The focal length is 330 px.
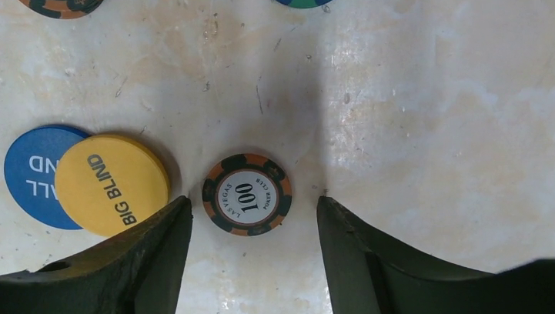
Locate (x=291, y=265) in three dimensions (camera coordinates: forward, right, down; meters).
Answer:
(0.165, 0.007, 0.054)

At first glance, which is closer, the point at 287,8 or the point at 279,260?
the point at 287,8

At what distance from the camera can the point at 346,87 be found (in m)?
0.137

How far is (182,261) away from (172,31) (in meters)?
0.089

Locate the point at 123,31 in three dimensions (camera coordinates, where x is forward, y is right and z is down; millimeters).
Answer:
(125, -59, -48)

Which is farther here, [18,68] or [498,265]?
[498,265]

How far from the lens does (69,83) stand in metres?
0.130

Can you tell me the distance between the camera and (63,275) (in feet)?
0.204

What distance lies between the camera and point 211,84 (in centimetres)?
13.3

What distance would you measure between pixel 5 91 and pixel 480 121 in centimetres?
19.9

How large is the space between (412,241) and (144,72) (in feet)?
0.473

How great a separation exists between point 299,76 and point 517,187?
11.5cm

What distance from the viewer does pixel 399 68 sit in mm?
135

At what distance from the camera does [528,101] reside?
5.63 inches

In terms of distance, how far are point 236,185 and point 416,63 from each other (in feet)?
0.295

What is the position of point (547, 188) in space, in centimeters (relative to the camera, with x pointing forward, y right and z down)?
(15.8, 12.6, 1.5)

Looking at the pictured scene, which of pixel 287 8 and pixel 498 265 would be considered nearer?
pixel 287 8

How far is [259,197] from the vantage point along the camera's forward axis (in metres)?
0.149

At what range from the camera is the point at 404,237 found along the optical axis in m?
0.163

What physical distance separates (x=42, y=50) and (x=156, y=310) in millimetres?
107

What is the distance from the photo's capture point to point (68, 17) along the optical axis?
0.120m
